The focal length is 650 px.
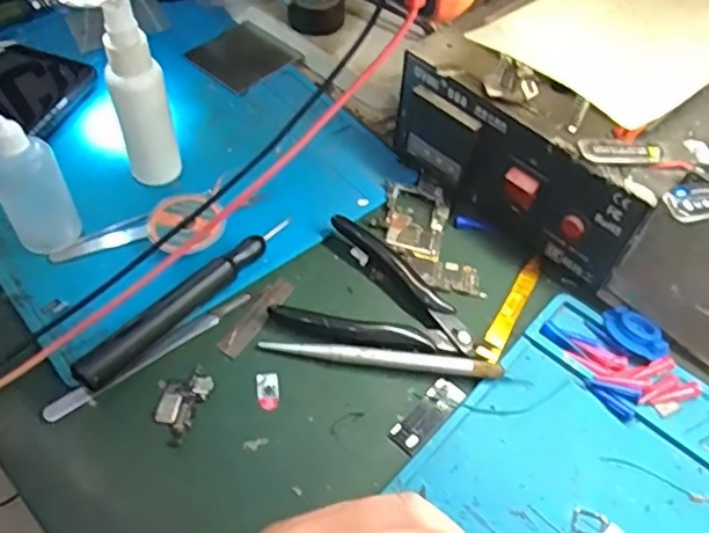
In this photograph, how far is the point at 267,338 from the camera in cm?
35.5

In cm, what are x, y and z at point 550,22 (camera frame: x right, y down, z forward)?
(11.0, -13.7, 36.7)

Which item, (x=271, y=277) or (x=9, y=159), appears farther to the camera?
(x=271, y=277)

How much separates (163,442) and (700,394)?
0.275m

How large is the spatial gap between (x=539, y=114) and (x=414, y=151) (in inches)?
3.39

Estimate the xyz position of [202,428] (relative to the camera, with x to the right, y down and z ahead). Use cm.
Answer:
(-7.6, 8.0, 32.5)

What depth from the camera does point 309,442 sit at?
0.324 m

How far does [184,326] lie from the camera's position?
14.04 inches

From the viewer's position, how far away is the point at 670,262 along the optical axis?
0.346m

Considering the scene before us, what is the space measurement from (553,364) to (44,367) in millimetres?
265

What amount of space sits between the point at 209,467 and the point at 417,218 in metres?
0.193

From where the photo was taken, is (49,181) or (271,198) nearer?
(49,181)

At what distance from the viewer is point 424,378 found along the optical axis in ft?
1.131

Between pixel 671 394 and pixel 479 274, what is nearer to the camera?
pixel 671 394

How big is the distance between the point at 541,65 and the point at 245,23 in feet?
0.915

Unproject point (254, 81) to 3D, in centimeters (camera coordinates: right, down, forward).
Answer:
(-7.3, -13.4, 47.6)

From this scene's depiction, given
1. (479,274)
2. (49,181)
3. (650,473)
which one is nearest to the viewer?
(650,473)

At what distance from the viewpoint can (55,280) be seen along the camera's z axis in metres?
0.371

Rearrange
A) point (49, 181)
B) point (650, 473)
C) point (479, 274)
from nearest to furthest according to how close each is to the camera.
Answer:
point (650, 473) < point (49, 181) < point (479, 274)

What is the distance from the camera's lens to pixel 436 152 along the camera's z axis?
399mm

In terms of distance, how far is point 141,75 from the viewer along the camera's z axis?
0.362 m

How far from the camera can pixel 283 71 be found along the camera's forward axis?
1.578 ft

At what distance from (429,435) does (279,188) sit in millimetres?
181
